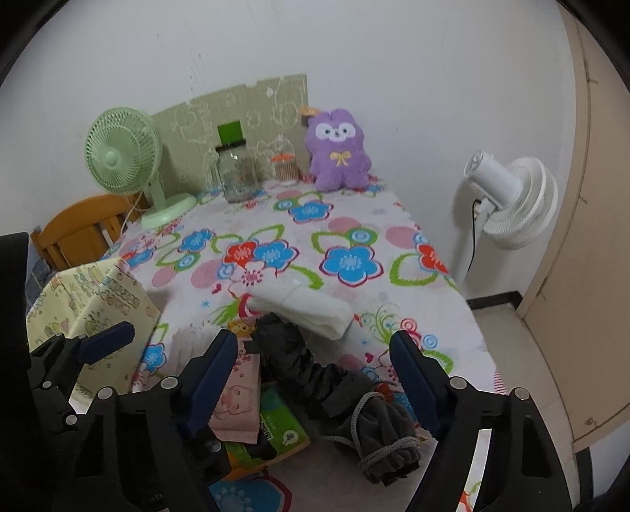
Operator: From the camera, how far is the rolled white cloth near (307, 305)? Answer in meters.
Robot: ~0.202m
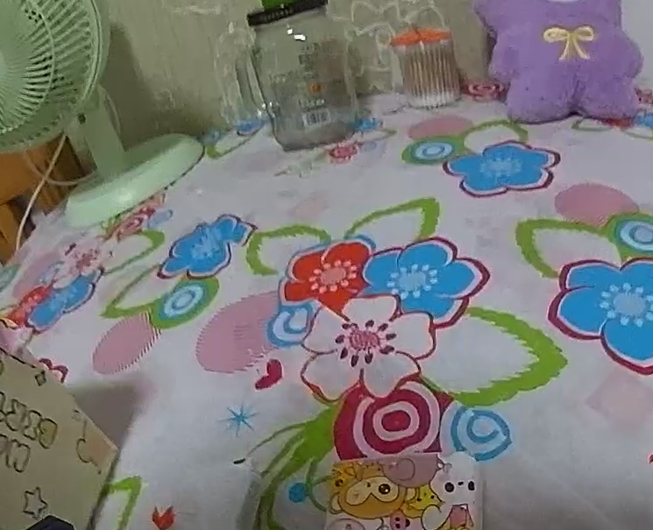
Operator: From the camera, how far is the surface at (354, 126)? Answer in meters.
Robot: ~0.503m
